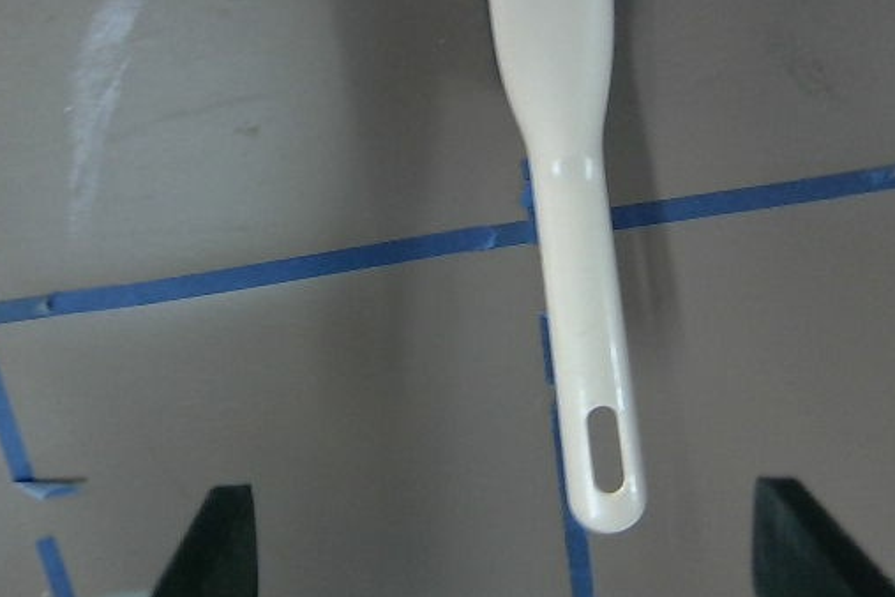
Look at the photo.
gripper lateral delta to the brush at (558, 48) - right by 2.5 centimeters
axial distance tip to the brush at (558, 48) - 10.5 centimeters
